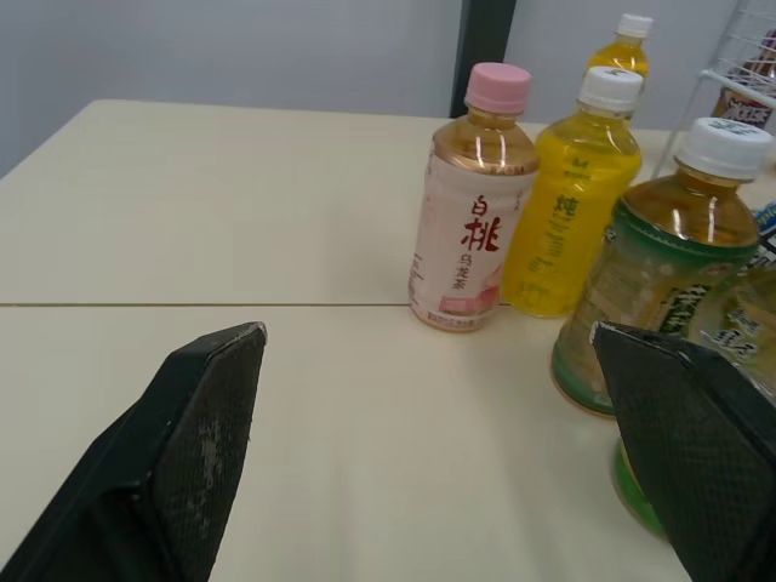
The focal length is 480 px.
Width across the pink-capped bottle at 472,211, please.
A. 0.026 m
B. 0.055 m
B.
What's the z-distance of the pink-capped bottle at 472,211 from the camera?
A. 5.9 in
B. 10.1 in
B.
